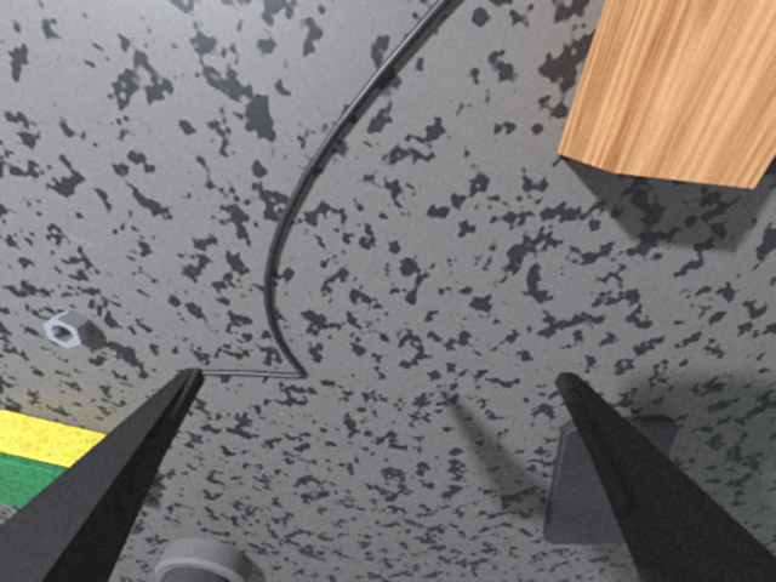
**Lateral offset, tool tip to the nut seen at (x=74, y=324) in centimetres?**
That's 18.5 centimeters to the left.

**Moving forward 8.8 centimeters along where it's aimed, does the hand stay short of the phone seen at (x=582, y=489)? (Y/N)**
N

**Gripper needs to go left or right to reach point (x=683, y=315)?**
My answer: right.

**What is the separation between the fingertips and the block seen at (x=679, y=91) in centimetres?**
Around 12.1 centimeters, I'd say.

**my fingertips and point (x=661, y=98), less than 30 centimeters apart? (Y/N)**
Y

